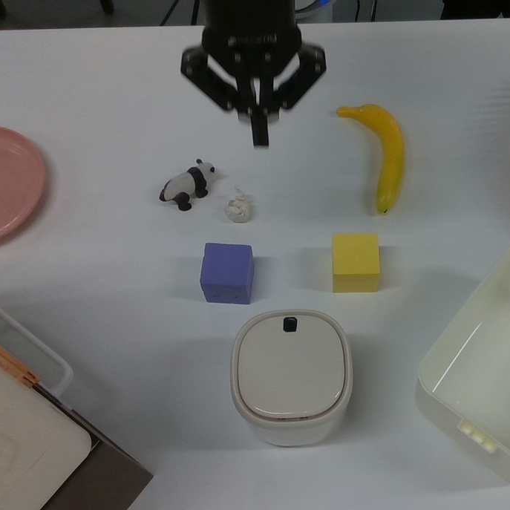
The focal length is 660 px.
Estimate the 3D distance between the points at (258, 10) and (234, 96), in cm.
10.8
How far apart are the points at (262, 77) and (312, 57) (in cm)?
4.7
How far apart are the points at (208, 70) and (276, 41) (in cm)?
6.8
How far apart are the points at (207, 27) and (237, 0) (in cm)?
5.3
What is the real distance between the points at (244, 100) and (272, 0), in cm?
11.0
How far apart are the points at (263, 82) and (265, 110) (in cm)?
3.4
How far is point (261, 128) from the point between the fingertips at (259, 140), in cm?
2.6
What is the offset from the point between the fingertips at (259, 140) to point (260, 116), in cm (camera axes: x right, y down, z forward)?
0.6, -1.5, -3.3
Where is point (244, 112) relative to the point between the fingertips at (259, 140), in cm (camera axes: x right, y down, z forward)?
-0.9, -1.8, -4.0
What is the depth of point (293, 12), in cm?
53.2
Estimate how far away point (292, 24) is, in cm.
53.8
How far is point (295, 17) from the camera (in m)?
0.540
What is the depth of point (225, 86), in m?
0.602
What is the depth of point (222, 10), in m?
0.506
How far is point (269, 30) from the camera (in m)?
0.520
